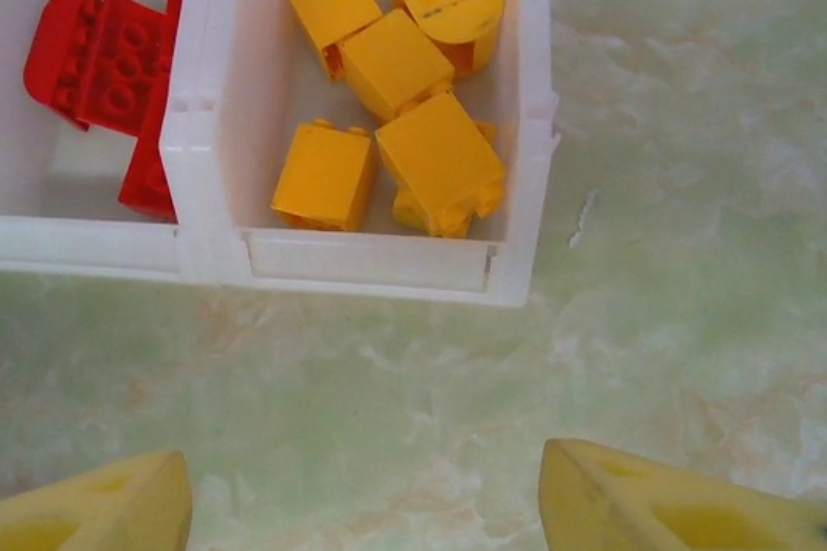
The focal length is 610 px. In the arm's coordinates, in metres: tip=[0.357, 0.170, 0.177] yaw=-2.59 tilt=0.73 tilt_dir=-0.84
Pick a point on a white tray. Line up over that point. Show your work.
White tray: pixel (363, 259)
Spot straight below the gripper: (428, 436)
Offset right in the picture ≈ -0.018 m
Offset up in the picture ≈ 0.065 m
Picture right, in the arm's axes = (cos(yaw), sin(yaw)) = (cos(-2.59), sin(-2.59)) = (-0.852, -0.524)
Picture up, in the arm's axes = (-sin(yaw), cos(yaw)) = (0.524, -0.852)
Move = offset right * picture right + offset up * picture up = -0.018 * (-0.852, -0.524) + 0.065 * (0.524, -0.852) = (0.049, -0.046) m
Target = tip + move = (0.357, 0.170) + (0.049, -0.046) = (0.406, 0.124) m
Distance to move = sqrt(0.049^2 + (-0.046)^2) = 0.067 m
Already lined up (within 0.02 m)? 0.067 >= 0.02, so no
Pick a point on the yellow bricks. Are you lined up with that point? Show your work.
Yellow bricks: pixel (394, 97)
Spot straight below the gripper: (428, 436)
Offset right in the picture ≈ -0.003 m
Offset up in the picture ≈ 0.133 m
Picture right, in the arm's axes = (cos(yaw), sin(yaw)) = (cos(-2.59), sin(-2.59)) = (-0.852, -0.524)
Picture up, in the arm's axes = (-sin(yaw), cos(yaw)) = (0.524, -0.852)
Move = offset right * picture right + offset up * picture up = -0.003 * (-0.852, -0.524) + 0.133 * (0.524, -0.852) = (0.072, -0.112) m
Target = tip + move = (0.357, 0.170) + (0.072, -0.112) = (0.429, 0.058) m
Distance to move = sqrt(0.072^2 + (-0.112)^2) = 0.133 m
Lined up (within 0.02 m)? 0.133 >= 0.02, so no
